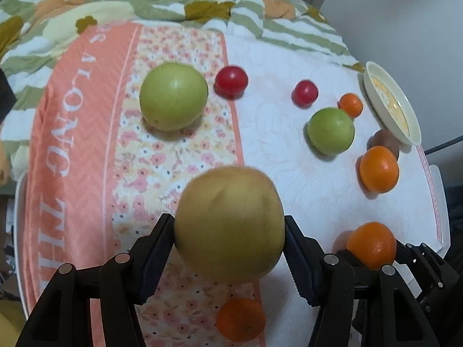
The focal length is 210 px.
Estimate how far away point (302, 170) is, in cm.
20.0
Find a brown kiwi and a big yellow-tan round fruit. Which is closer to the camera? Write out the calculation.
Brown kiwi: pixel (384, 137), depth ~ 22.6 cm
Big yellow-tan round fruit: pixel (229, 238), depth ~ 8.5 cm
Comparison: 8.5 < 22.6
Closer to the camera: big yellow-tan round fruit
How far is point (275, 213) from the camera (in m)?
0.090
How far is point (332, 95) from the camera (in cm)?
26.8
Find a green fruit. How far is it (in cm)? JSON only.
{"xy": [173, 94], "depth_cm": 13.6}
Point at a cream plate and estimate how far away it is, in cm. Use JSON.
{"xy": [378, 98], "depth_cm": 27.3}
